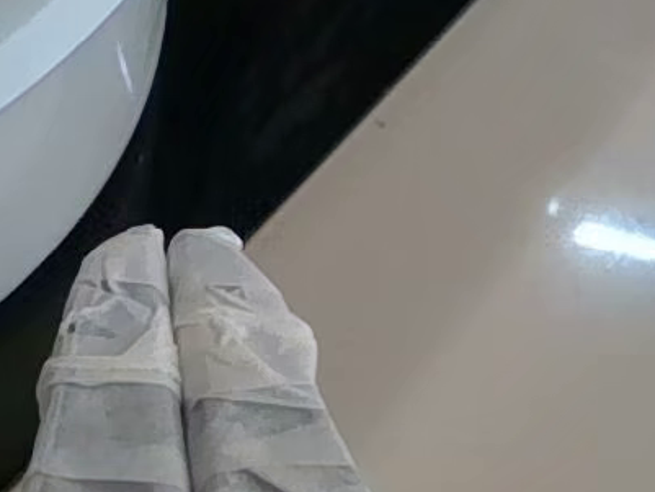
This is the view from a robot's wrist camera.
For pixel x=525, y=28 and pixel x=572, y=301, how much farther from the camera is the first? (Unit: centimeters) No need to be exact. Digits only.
5

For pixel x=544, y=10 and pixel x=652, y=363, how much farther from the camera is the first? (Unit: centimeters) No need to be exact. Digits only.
7

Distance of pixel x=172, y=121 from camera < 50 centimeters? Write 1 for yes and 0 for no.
1

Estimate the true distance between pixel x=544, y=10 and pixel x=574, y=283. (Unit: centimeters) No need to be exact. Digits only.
11

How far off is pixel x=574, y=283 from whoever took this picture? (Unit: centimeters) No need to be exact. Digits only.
34

